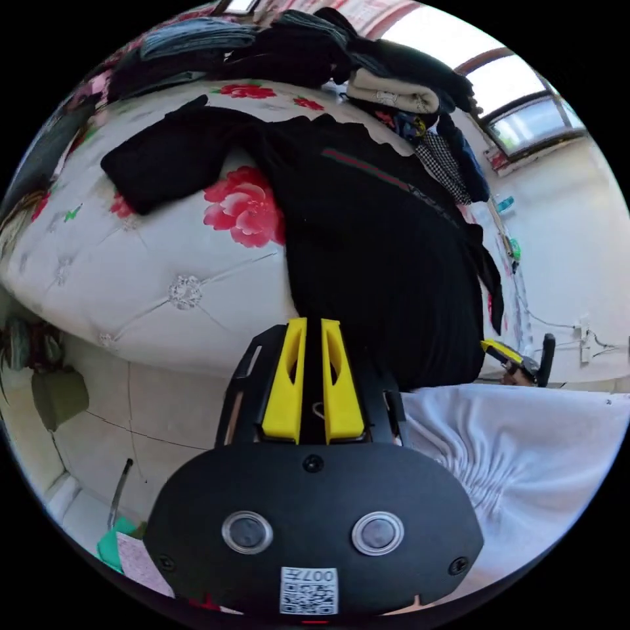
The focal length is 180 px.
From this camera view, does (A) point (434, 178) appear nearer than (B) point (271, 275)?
No

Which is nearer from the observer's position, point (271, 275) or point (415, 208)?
point (271, 275)

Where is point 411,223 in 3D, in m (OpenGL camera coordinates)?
(0.170, 0.175, -0.287)

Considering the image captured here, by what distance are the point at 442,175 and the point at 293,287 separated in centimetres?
68.4

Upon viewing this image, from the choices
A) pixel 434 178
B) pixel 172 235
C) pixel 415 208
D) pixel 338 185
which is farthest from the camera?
pixel 434 178

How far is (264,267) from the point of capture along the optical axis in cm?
18.9

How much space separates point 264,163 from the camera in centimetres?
19.6

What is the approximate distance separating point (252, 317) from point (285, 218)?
5.03 inches

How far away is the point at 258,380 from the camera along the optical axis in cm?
7.8

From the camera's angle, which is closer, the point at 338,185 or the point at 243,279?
the point at 243,279

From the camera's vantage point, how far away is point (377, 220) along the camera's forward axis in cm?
25.2

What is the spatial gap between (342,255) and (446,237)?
1.010ft

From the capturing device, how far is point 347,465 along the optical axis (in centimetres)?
4.5

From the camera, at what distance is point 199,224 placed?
6.53 inches

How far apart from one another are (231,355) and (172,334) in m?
0.063

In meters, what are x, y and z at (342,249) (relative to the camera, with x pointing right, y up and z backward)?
(0.030, 0.088, -0.225)

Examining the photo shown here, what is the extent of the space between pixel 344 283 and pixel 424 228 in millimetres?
236

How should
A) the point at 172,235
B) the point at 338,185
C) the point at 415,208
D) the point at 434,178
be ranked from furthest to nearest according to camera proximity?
the point at 434,178 > the point at 415,208 > the point at 338,185 > the point at 172,235

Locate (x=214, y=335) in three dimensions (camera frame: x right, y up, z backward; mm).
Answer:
(-101, -16, -162)

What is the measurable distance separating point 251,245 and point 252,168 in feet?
0.429

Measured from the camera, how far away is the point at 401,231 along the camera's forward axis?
0.891 feet

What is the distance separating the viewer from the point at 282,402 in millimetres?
70

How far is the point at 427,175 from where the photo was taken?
0.389 meters
